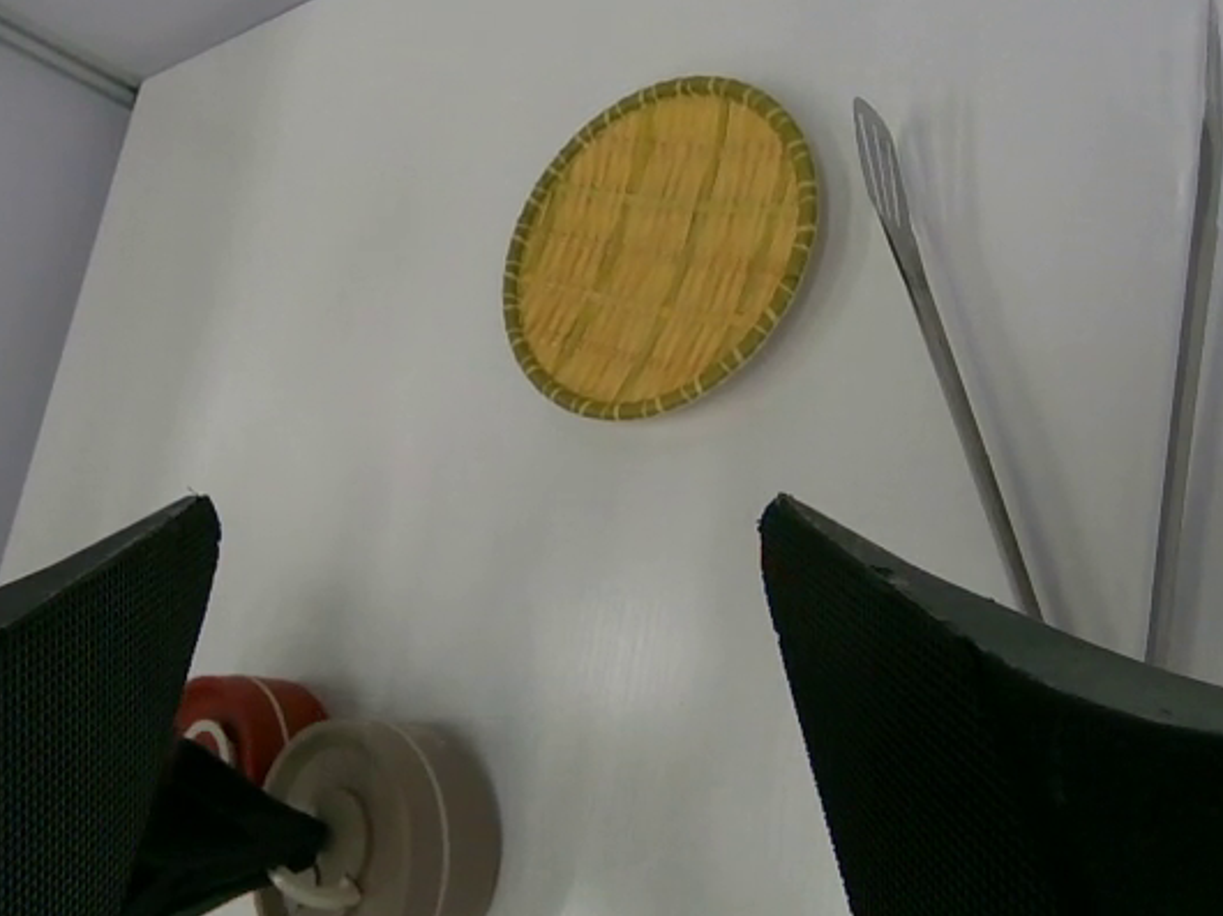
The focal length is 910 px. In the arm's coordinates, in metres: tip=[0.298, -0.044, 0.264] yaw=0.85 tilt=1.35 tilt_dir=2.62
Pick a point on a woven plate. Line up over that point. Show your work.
Woven plate: pixel (661, 243)
Spot straight below the gripper: (930, 652)
Error right in the picture ≈ -0.092 m
Error up in the picture ≈ 0.205 m
Picture right, in the arm's axes = (cos(yaw), sin(yaw)) = (cos(0.85), sin(0.85)) = (0.660, 0.751)
Picture up, in the arm's axes = (-sin(yaw), cos(yaw)) = (-0.751, 0.660)
Move = error right × picture right + error up × picture up = -0.092 × (0.660, 0.751) + 0.205 × (-0.751, 0.660) = (-0.215, 0.066) m
Goal = tip + move = (0.298, -0.044) + (-0.215, 0.066) = (0.083, 0.022) m
Distance to move = √((-0.215)² + 0.066²) = 0.225 m
Lined up to begin with (within 0.02 m)? 0.225 ≥ 0.02, so no
